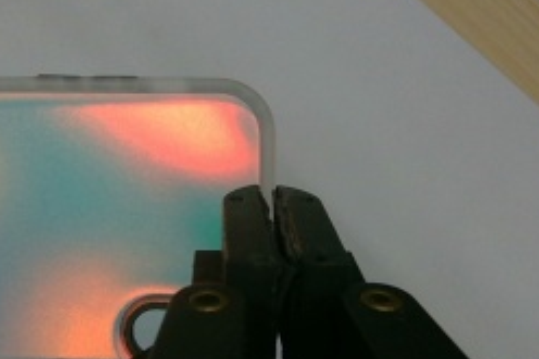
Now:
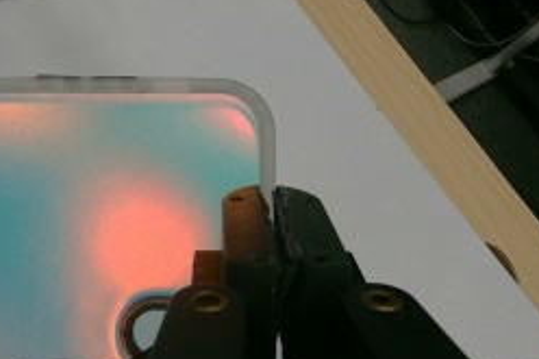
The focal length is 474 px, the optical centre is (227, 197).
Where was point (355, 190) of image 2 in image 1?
[387, 96]
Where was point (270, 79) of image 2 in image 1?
out of view
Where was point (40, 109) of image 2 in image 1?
moved
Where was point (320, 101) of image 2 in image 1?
out of view
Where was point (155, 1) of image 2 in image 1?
out of view
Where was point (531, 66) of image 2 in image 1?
out of view
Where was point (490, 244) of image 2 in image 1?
out of view
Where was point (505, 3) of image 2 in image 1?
out of view
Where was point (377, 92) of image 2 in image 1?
out of view
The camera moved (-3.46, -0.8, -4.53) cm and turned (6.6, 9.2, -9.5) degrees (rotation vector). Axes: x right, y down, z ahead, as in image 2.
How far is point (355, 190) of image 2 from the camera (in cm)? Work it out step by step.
Match in image 1: (387, 96)
Lens distortion: small
With the camera's turn undone = (387, 96) rotated by (-6.6, -9.2, 9.5) degrees = (314, 175)
Parallax in x = 314 − 355 = -41 px
Pixels from centre = 314 − 227 = 87 px
Depth = (focal length × move right − pixels from centre × move ahead) ÷ parallax = (474 × (-3.46) − 87 × (-4.53)) ÷ (-41) = (-1640.04 − (-394.11)) ÷ (-41) = -1245.93 ÷ (-41) = 30.4 cm
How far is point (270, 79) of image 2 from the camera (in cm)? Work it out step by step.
Match in image 1: out of view, so can't triangulate
Depth ≈ 31.8 cm
